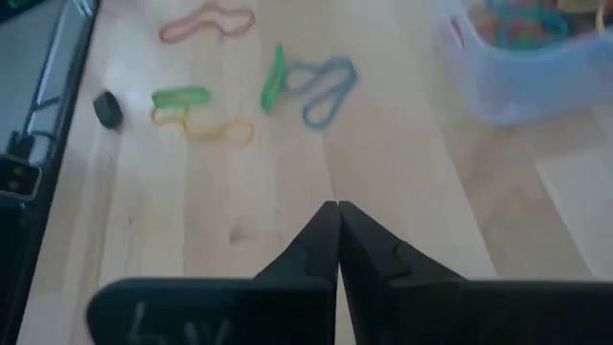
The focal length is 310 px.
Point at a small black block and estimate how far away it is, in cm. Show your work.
Position in the image: (109, 114)
Opposite edges: (97, 116), (119, 105)
Size in the image = √((119 - 97)² + (116 - 105)²) = 25 px
True size ≈ 2.8 cm
Depth = focal length · true size / size in the image = 310 · 2.8 / 25 = 34.7 cm
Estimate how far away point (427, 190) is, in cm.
22.7
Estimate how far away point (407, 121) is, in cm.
25.4
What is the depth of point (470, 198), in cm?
21.5
